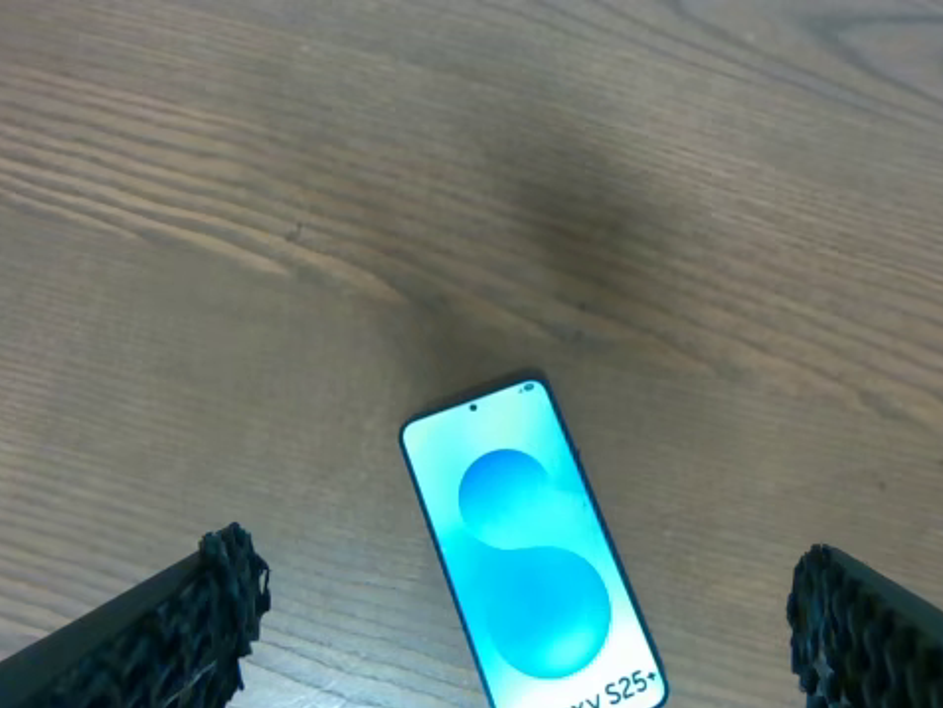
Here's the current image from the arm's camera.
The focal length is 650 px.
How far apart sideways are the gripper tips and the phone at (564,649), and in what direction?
right by 1.7 centimeters
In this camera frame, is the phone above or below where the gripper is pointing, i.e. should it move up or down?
down
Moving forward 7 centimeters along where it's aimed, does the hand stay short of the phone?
yes
